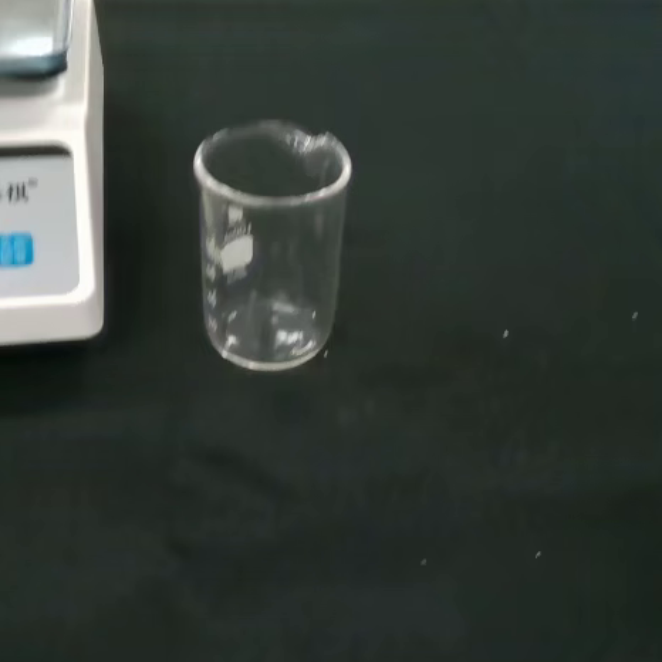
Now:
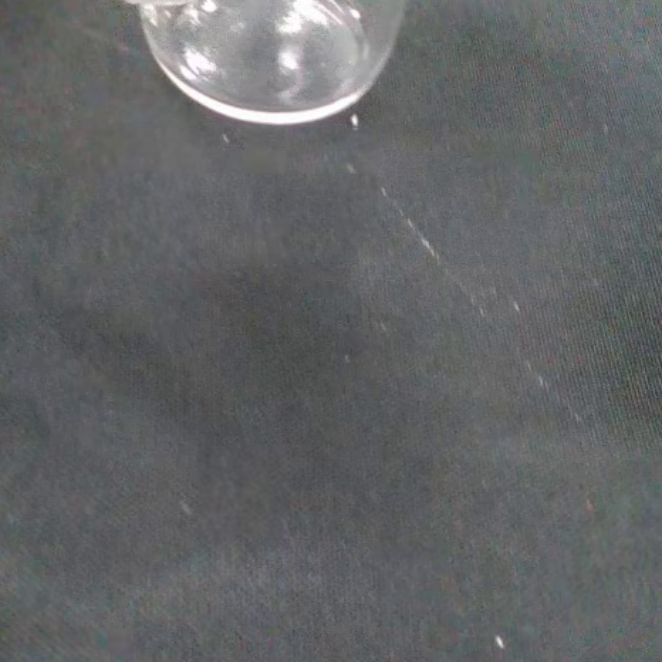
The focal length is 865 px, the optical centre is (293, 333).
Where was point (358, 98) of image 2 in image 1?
[323, 344]
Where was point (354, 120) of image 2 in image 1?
[322, 356]
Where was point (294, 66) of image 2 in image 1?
[290, 332]
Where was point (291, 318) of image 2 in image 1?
[305, 444]
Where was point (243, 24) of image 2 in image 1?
[262, 316]
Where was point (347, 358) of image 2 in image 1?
[334, 459]
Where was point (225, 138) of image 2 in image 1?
[260, 368]
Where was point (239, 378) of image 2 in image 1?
[284, 472]
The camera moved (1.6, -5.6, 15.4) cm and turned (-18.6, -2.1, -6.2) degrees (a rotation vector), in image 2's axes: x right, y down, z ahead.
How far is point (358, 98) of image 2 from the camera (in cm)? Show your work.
In image 1: (323, 344)
Lens distortion: small
Corrected for the turn = (323, 344) rotated by (18.6, 2.1, 6.2) degrees = (372, 60)
Shift in y = 60 - 98 = -38 px
Pixels from centre = 60 - 333 = -273 px
Depth = (focal length * move down - pixels from centre * move ahead) / shift = (865 * (-5.6) - (-273) * 15.4) / (-38) = (-4844 - (-4204.2)) / (-38) = -639.8 / (-38) = 16.8 cm
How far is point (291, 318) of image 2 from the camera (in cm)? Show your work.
In image 1: (305, 444)
Lens distortion: small
Corrected for the turn = (305, 444) rotated by (18.6, 2.1, 6.2) degrees = (340, 163)
Shift in y = 163 - 318 = -155 px
Pixels from centre = 163 - 333 = -170 px
Depth = (focal length * move down - pixels from centre * move ahead) / shift = (865 * (-5.6) - (-170) * 15.4) / (-155) = (-4844 - (-2618)) / (-155) = -2226 / (-155) = 14.4 cm
